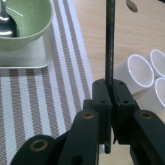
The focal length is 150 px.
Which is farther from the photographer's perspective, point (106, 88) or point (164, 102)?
point (164, 102)

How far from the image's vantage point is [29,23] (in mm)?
248

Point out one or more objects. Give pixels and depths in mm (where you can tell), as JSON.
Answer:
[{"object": "spoon", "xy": [2, 23], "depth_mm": 210}, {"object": "stick", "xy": [110, 44]}]

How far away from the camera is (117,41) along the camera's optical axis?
359 millimetres

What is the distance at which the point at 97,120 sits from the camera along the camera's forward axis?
2.69 inches

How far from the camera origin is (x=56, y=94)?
241mm

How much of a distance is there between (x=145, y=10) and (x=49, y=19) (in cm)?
41.3

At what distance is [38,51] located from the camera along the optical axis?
0.823ft

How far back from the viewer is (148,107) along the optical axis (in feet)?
0.89

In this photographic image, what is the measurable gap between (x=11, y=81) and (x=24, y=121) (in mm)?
59

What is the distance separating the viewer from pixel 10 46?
7.39 inches

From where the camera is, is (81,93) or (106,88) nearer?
(106,88)

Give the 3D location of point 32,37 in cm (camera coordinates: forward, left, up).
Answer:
(18.3, 5.9, 5.4)

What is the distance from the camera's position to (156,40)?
449 mm

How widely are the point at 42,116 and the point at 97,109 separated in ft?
0.52

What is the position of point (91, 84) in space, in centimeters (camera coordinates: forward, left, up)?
(27.8, -1.7, -0.3)

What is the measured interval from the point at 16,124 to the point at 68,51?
0.497ft
